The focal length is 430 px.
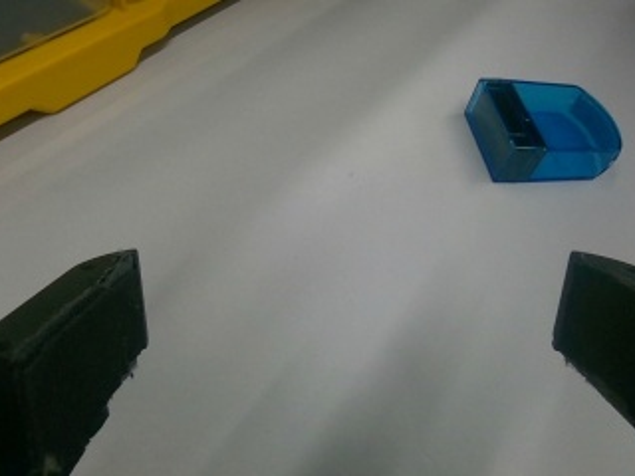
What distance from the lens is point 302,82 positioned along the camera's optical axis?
0.236 m

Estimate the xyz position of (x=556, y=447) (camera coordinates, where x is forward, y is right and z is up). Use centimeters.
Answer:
(13.6, 7.6, -6.6)

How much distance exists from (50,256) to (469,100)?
21.7 cm

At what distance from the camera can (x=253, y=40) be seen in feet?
0.844

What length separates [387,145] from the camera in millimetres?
211

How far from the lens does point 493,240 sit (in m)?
0.182

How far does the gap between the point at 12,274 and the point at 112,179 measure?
5.5cm

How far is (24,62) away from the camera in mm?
192

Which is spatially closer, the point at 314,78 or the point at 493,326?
the point at 493,326

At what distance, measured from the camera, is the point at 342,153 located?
0.676 feet

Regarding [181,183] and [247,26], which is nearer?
[181,183]

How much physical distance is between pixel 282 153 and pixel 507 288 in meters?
0.114

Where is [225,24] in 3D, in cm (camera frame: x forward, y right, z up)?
(26.6, -5.7, 13.2)

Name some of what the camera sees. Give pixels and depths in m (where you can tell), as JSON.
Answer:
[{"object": "case", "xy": [28, 84], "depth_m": 0.190}, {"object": "blue box", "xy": [540, 127]}]

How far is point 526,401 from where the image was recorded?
0.144 metres

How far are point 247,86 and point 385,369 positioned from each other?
0.164 metres

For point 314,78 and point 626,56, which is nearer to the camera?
point 314,78

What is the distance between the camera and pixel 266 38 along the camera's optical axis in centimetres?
26.0
